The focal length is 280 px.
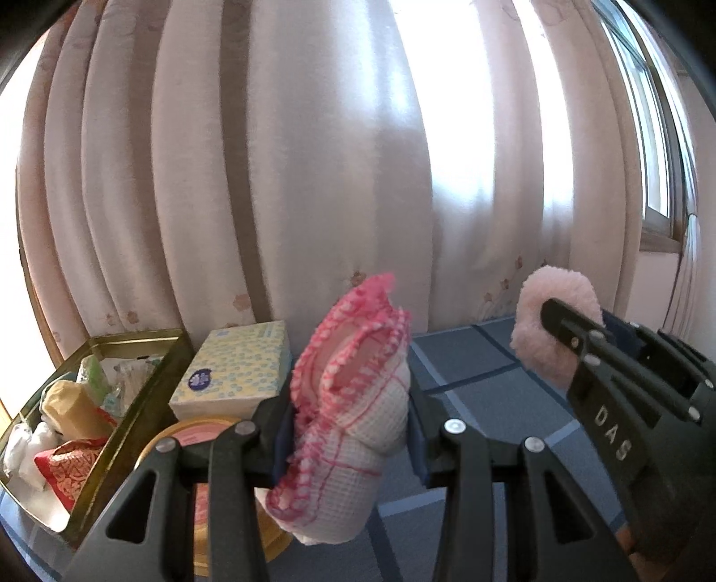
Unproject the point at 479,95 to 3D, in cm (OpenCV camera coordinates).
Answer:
(15.4, -25.3, 22.9)

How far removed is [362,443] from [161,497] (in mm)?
65

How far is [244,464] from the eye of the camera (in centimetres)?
6.3

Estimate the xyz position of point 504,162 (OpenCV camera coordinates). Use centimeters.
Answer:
(18.8, -17.6, 26.4)

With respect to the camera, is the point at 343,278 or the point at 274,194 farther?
the point at 343,278

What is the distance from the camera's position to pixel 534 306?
0.445ft

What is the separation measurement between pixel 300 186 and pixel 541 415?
12.59 inches

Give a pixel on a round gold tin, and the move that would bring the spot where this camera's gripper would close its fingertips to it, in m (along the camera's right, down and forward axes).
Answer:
[201,434], offset (-0.100, 0.051, 0.019)

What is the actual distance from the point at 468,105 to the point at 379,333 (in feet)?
1.022

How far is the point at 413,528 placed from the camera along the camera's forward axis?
129mm

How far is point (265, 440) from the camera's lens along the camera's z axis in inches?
2.89

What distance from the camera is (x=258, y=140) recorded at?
0.220 metres

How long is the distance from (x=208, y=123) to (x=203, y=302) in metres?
0.193

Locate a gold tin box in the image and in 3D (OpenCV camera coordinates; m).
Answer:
[137,404], at (-0.184, 0.085, 0.172)

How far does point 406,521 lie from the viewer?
0.134m

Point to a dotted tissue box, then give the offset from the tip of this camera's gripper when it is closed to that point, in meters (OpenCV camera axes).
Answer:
[236,366], offset (-0.099, 0.018, 0.089)

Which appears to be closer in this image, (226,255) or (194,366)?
(194,366)

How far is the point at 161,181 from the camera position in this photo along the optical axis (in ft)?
0.672

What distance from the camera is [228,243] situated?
254 millimetres

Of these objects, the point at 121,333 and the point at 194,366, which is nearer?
the point at 194,366
